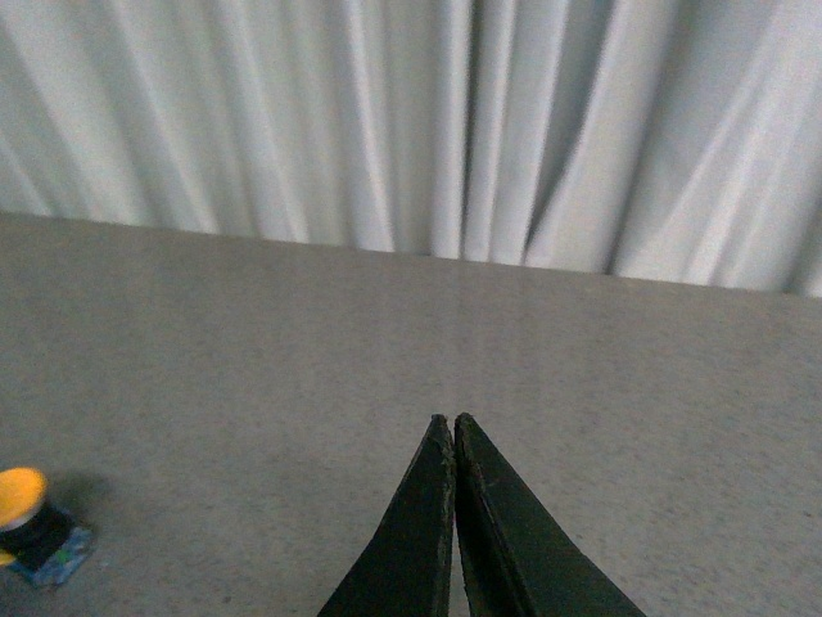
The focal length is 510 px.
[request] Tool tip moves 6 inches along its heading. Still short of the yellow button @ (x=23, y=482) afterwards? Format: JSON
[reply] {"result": false}
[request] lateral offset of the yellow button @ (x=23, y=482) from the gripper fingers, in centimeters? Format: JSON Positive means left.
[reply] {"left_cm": 22.6}
